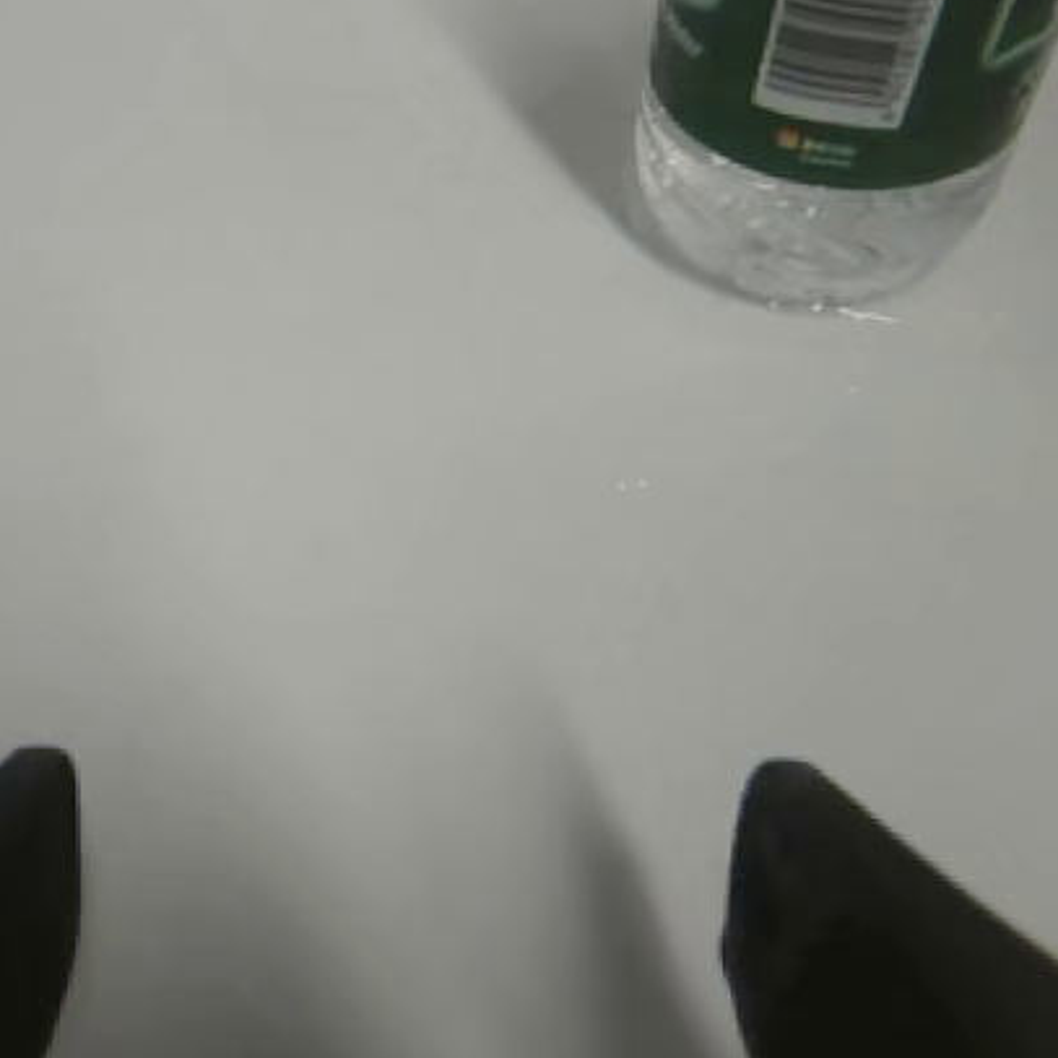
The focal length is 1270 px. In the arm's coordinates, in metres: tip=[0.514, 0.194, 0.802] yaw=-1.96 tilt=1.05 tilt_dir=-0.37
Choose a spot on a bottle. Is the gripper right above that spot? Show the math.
Bottle: at (851, 45)
Spot straight below the gripper: (422, 941)
Error right in the image ≈ 0.055 m
Error up in the image ≈ 0.095 m
Image right, in the arm's axes = (cos(yaw), sin(yaw)) = (cos(-1.96), sin(-1.96)) = (-0.379, -0.925)
Image up, in the arm's axes = (-sin(yaw), cos(yaw)) = (0.925, -0.379)
Move = error right * image right + error up * image up = 0.055 * (-0.379, -0.925) + 0.095 * (0.925, -0.379) = (0.067, -0.087) m
New position = tip + move = (0.514, 0.194) + (0.067, -0.087) = (0.581, 0.107) m
Distance to move = sqrt(0.067^2 + (-0.087)^2) = 0.110 m
Lined up (within 0.02 m)? 0.110 >= 0.02, so no
